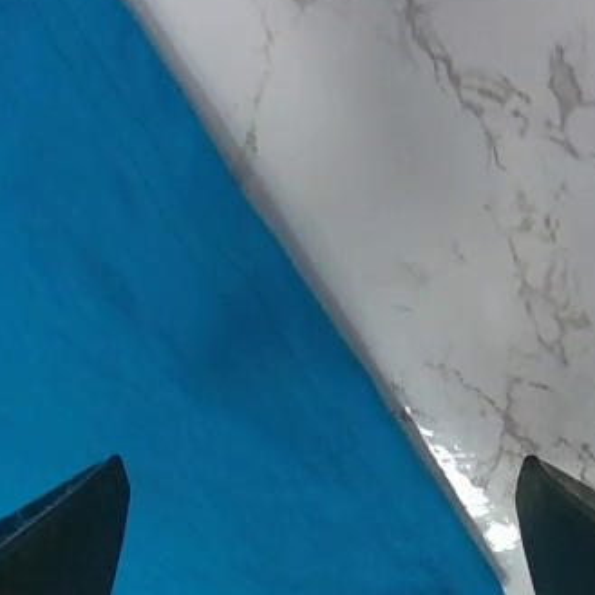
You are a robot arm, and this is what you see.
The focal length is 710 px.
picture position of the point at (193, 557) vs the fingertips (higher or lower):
Lower.
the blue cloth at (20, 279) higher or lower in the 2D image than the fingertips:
Higher.
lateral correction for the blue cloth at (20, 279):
Left.
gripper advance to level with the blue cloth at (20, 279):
5 cm.
